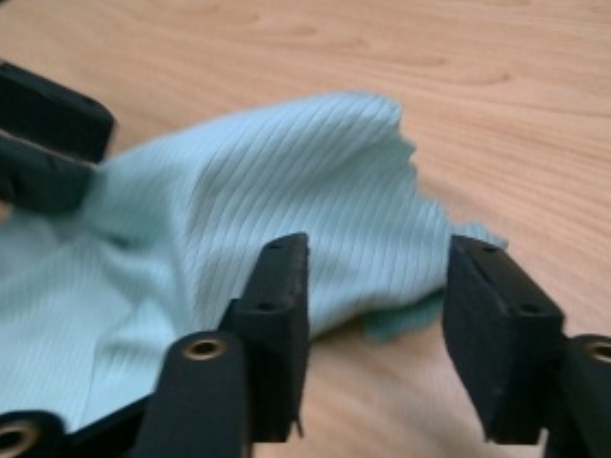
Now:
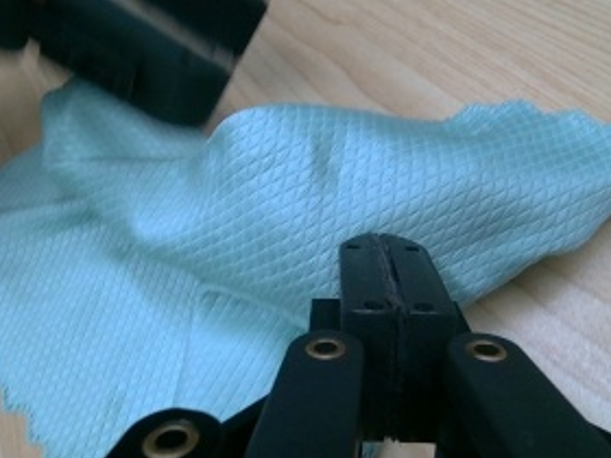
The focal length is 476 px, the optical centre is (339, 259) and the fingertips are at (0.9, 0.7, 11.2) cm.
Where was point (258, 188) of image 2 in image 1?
[134, 257]
